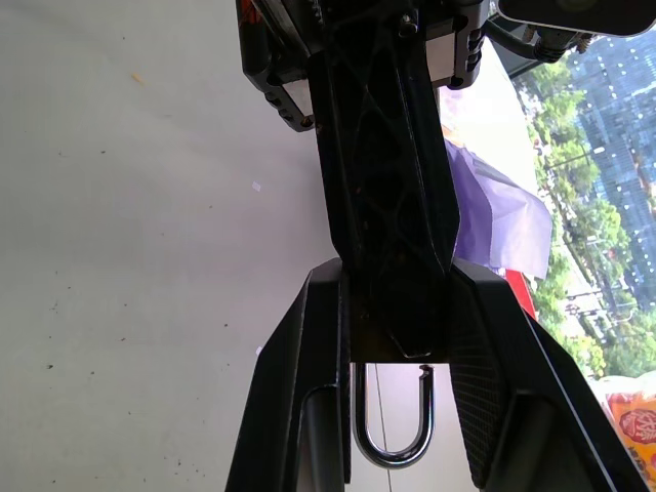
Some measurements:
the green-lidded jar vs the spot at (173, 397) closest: Can't see any green-lidded jar
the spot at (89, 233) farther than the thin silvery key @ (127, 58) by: Thin silvery key not found
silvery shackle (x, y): (395, 459)
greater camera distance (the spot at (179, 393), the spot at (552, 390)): The spot at (179, 393)
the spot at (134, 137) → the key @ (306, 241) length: No key in this image
